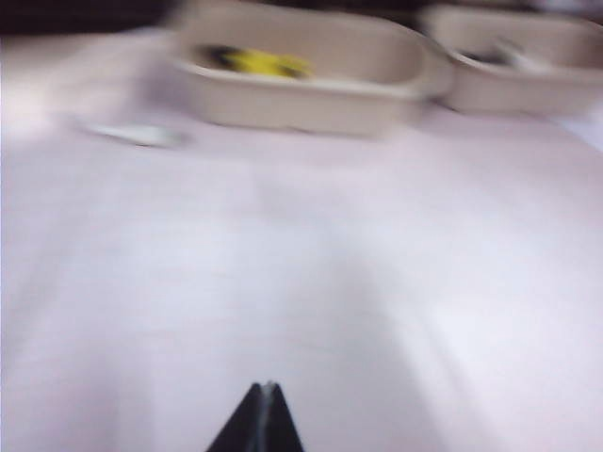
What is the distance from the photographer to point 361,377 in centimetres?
18.9

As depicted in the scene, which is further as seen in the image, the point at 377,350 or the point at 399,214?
the point at 399,214

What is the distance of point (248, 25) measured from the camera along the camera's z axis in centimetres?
33.7

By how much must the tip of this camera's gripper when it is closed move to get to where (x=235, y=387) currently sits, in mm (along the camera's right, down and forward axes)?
(-22, 29, 85)

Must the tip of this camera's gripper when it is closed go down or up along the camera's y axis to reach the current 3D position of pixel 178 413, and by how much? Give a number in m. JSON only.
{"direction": "down", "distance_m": 0.036}

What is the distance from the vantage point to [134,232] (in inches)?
9.10

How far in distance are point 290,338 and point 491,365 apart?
94 millimetres

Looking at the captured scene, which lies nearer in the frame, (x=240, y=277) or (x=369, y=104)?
(x=240, y=277)

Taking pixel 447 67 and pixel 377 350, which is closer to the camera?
pixel 377 350

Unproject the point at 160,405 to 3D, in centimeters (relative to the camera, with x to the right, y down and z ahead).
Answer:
(-6.0, 7.1, 17.2)

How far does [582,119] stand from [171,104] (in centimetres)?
34.0

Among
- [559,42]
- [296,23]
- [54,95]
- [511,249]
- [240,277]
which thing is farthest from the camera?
[559,42]

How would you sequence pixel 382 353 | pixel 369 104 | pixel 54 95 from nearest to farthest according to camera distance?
pixel 382 353 → pixel 369 104 → pixel 54 95

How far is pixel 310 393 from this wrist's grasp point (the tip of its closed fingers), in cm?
9.3

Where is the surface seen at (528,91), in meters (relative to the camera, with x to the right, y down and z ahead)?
(0.168, -0.104, 0.331)

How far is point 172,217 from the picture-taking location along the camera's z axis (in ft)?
0.793

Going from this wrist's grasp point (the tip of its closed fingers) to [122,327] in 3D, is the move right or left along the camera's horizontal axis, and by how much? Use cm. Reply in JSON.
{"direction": "left", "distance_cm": 7.5}

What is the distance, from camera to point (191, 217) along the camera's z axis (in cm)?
24.2

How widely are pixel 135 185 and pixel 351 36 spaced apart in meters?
0.205

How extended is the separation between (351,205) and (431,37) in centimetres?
16.7

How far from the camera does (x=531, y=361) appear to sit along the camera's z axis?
0.204 m

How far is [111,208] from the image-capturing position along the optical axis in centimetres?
24.1

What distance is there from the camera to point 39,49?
348 mm

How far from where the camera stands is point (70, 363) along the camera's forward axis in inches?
7.07

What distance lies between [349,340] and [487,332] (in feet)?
0.231

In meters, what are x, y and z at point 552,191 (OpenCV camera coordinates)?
(0.167, -0.024, 0.296)

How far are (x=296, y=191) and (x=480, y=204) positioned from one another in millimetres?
120
